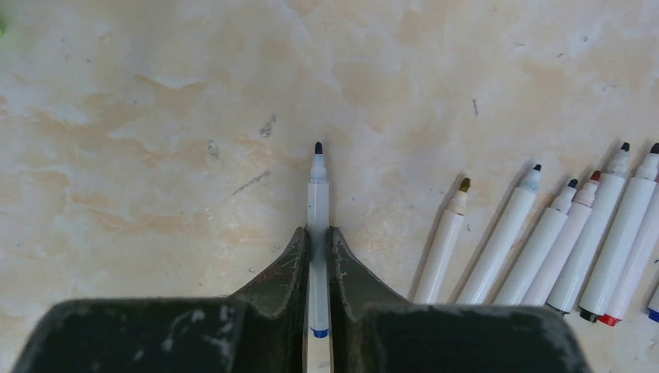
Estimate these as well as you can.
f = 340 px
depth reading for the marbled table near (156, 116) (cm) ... 14
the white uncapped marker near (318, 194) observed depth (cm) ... 14
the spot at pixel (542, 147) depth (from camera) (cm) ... 15
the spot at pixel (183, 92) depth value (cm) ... 14
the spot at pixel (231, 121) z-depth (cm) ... 14
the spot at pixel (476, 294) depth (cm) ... 16
